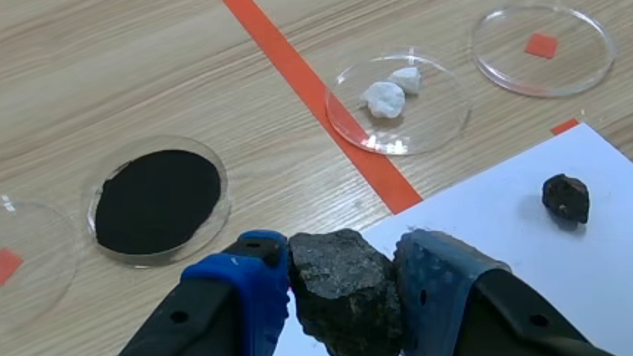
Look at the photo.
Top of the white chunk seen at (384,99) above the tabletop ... 0.6 in
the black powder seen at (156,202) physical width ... 2.9 in
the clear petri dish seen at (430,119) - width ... 3.6 in
